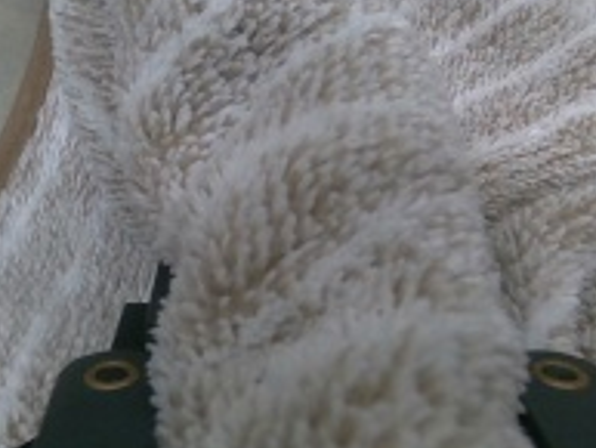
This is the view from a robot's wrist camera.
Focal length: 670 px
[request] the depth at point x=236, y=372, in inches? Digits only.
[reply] 2.8
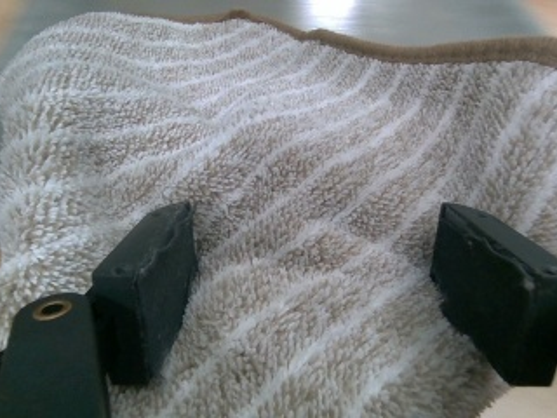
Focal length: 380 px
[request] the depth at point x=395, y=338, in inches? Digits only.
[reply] 3.4
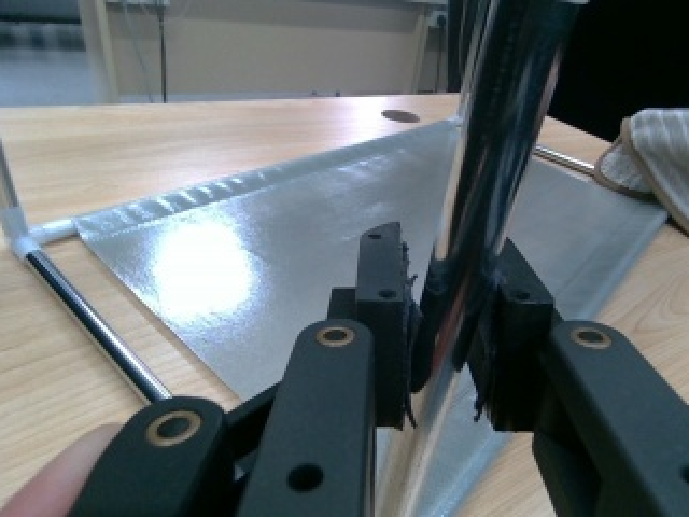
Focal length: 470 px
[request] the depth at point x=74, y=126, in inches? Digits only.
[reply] 17.4
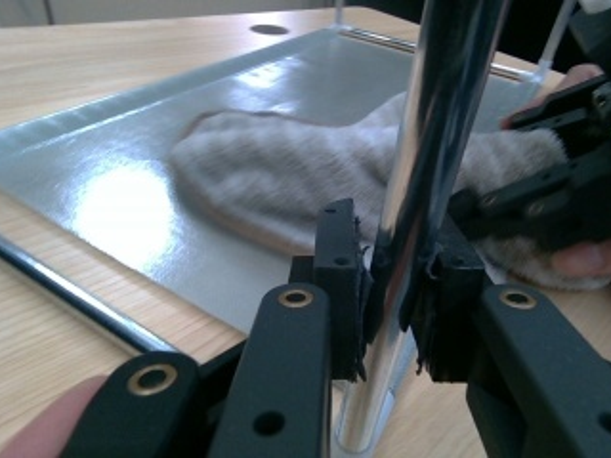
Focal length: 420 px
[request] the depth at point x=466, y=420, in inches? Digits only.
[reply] 5.7
